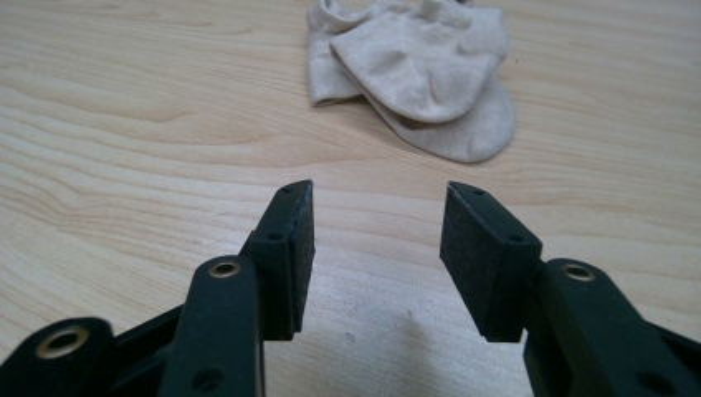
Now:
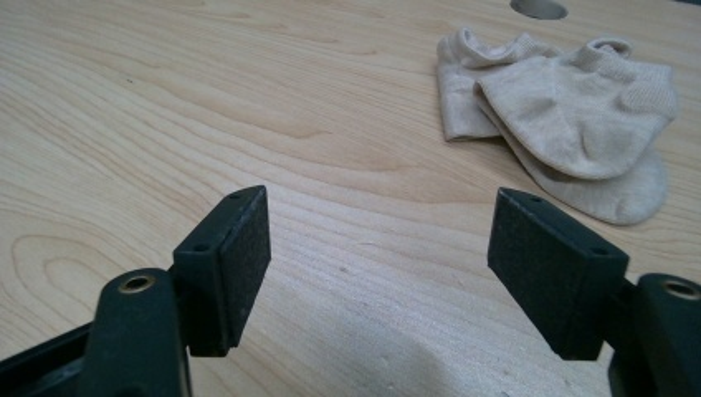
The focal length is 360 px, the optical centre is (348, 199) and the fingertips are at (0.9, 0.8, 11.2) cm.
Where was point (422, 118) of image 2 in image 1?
[290, 87]
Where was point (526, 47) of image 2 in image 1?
[384, 7]
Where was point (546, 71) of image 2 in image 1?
[396, 26]
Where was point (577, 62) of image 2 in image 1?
[423, 13]
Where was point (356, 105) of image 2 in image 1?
[224, 82]
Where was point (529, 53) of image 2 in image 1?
[387, 13]
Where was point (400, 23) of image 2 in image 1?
[278, 1]
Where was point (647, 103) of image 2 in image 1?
[480, 44]
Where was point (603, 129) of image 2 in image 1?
[446, 73]
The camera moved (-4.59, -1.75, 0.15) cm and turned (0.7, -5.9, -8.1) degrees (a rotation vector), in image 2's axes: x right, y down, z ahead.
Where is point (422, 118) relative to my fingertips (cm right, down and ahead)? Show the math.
Same point in image 1: (290, 87)
Lens distortion: small
With the camera's turn undone = (290, 87) rotated by (-0.7, 5.9, 8.1) degrees = (343, 88)
Parallax in x = 343 - 422 = -79 px
Pixels from centre = 343 - 348 = -5 px
Depth = (focal length × move right - pixels from centre × move ahead) / parallax = (360 × (-4.59) - (-5) × 0.15) / (-79) = (-1652.4 - (-0.75)) / (-79) = -1651.65 / (-79) = 20.9 cm
Right of the camera = (x - centre x) × depth / focal length = (422 - 348) × 20.9 / 360 = 4.3 cm
Down from the camera = (y - centre y) × depth / focal length = (118 - 199) × 20.9 / 360 = -4.7 cm
From the fingertips = (right, down, depth) - fingertips = (4.3, -4.7, 20.9) - (0.9, 0.8, 11.2) = (3.4, -5.5, 9.7) cm
If I closed now, would that point be between the fingertips? no
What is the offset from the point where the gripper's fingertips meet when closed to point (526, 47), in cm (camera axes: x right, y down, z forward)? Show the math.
Same point in image 1: (384, 7)
Lens distortion: small
With the camera's turn undone = (384, 7) rotated by (-0.7, 5.9, 8.1) degrees = (448, 19)
Parallax in x = 448 - 526 = -78 px
Pixels from centre = 448 - 348 = 100 px
Depth = (focal length × move right - pixels from centre × move ahead) / parallax = (360 × (-4.59) - 100 × 0.15) / (-78) = (-1652.4 - 15) / (-78) = -1667.4 / (-78) = 21.4 cm
Right of the camera = (x - centre x) × depth / focal length = (526 - 348) × 21.4 / 360 = 10.6 cm
Down from the camera = (y - centre y) × depth / focal length = (47 - 199) × 21.4 / 360 = -9.0 cm
From the fingertips = (right, down, depth) - fingertips = (10.6, -9.0, 21.4) - (0.9, 0.8, 11.2) = (9.7, -9.8, 10.2) cm
If I closed now, would that point be between the fingertips? no
